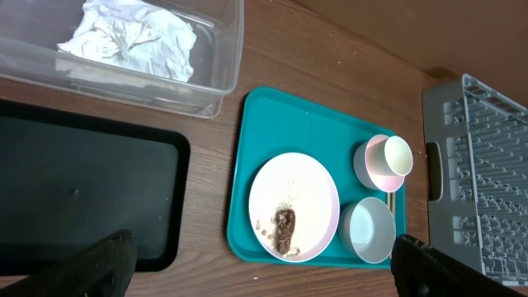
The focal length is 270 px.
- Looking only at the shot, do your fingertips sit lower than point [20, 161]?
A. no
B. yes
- B.
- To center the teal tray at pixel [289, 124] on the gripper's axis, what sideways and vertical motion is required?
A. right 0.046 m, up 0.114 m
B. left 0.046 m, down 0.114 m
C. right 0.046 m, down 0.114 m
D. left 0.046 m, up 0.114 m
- C.
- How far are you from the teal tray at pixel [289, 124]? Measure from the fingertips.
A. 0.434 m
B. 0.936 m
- A.
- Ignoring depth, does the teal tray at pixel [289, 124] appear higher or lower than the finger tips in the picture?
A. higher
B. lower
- A.
